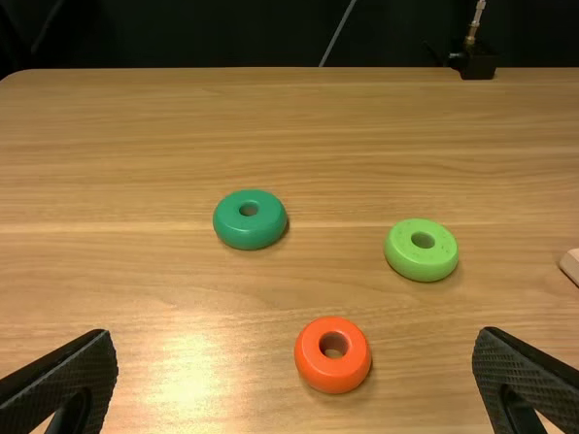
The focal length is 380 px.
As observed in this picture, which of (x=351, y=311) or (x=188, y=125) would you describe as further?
(x=188, y=125)

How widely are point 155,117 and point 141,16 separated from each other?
0.217 meters

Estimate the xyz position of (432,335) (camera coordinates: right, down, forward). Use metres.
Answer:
(0.090, 0.075, 0.237)

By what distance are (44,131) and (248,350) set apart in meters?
0.370

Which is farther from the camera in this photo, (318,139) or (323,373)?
(318,139)

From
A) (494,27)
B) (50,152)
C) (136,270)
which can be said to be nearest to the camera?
(136,270)

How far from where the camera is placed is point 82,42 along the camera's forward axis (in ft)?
1.898

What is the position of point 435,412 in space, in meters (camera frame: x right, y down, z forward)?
(0.079, 0.105, 0.202)

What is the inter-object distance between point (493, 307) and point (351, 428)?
0.129 metres

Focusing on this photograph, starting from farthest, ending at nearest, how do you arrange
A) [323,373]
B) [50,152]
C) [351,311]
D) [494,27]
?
[494,27] > [50,152] > [351,311] > [323,373]

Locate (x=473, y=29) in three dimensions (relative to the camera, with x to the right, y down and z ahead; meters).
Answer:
(0.264, -0.270, 0.542)

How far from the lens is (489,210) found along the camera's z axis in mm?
329

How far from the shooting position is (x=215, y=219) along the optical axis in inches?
11.60

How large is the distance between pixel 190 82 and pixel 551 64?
1.890ft

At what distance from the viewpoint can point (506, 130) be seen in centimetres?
43.5

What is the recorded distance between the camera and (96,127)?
0.436m

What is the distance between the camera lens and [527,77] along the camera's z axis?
1.825 feet

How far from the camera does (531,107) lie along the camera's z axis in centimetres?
48.1

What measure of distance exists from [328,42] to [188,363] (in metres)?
0.523

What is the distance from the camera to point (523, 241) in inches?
11.81

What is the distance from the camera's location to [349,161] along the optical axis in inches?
15.12

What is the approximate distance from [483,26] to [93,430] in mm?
684
